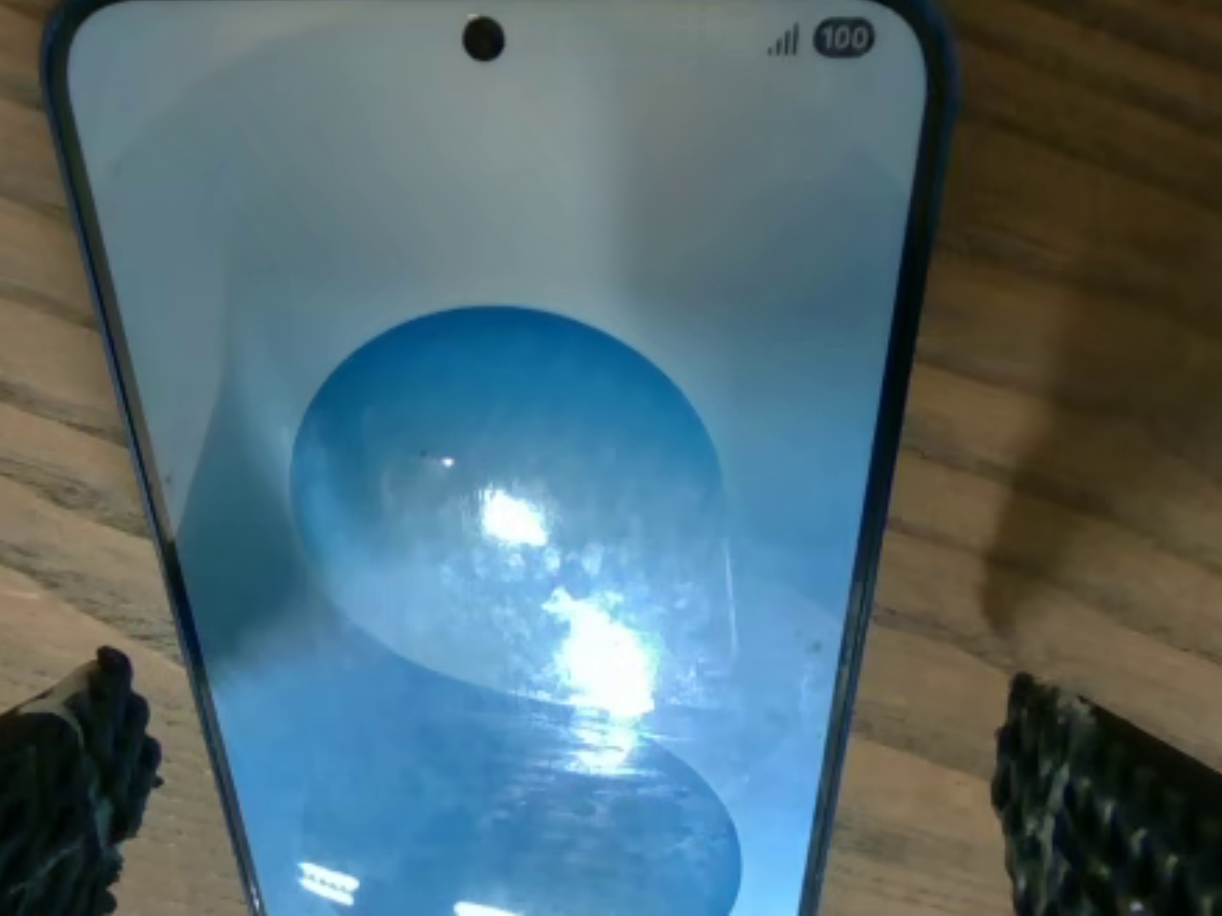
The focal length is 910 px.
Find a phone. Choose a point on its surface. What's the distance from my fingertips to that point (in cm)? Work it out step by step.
Where the fingertips would meet: at (569, 735), depth ≈ 9.5 cm
Phone: at (505, 210), depth ≈ 7.7 cm
Forward = object depth − fingertip depth = 7.7 − 9.5 = -1.8 cm
Right of the fingertips ≈ -0.5 cm
Down from the fingertips ≈ -5.1 cm
Total distance = √(forward² + right² + down²) = √((-1.8)² + (-0.5)² + (-5.1)²) = 5.4 cm
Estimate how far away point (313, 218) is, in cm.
7.8
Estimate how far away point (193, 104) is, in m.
0.075
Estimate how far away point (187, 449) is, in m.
0.089
